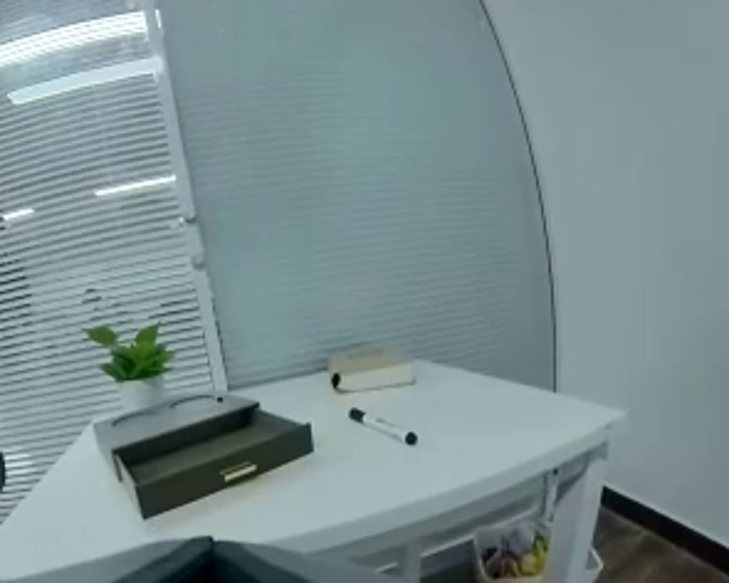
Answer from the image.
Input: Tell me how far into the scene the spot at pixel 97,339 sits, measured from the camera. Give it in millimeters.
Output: About 568mm.
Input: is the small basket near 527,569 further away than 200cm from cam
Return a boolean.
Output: False
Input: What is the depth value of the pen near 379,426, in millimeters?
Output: About 518mm.
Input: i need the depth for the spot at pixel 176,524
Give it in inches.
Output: About 11.1in.
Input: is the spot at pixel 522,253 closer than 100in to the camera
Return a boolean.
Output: True
